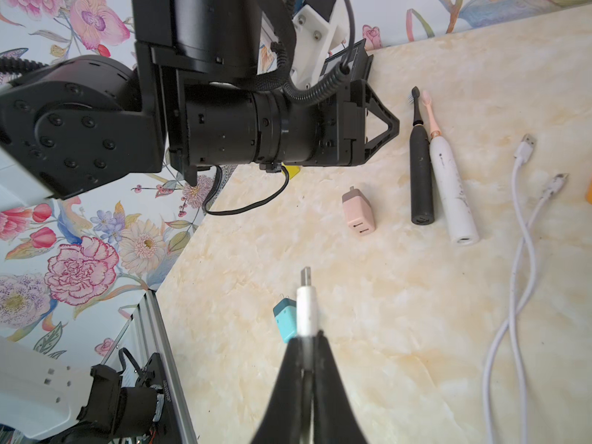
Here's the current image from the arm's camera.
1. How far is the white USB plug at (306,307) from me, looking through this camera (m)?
Around 0.086 meters
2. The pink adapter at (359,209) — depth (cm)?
Around 30.8 centimeters
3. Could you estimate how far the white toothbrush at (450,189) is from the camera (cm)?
Around 26.4 centimeters
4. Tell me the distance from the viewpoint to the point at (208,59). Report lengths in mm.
Around 128 millimeters
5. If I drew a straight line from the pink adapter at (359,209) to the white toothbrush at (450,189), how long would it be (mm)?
Around 101 millimeters
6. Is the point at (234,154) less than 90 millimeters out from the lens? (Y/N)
N
